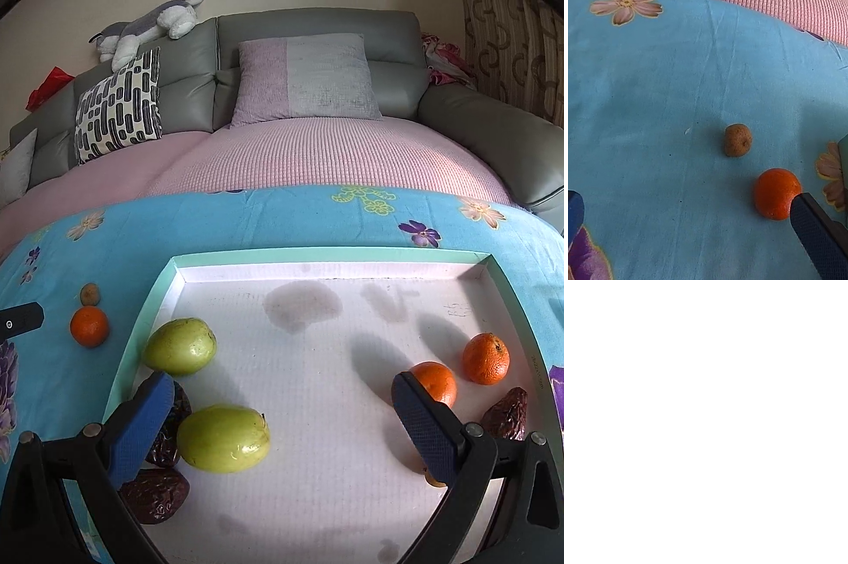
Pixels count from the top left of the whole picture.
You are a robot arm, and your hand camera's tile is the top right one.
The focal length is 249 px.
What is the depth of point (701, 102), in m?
0.22
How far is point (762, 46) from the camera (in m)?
0.27
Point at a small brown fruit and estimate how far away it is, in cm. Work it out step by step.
Pixel: (737, 140)
Edges: (737, 157), (739, 123)
Size in the image = sqrt((739 - 737)**2 + (157 - 123)**2) = 34 px
Physical size ~ 2.6 cm
Distance from the camera = focal length * physical size / size in the image = 249 * 2.6 / 34 = 19.0 cm
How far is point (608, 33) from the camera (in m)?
0.25
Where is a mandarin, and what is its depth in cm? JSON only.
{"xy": [776, 193], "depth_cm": 15.8}
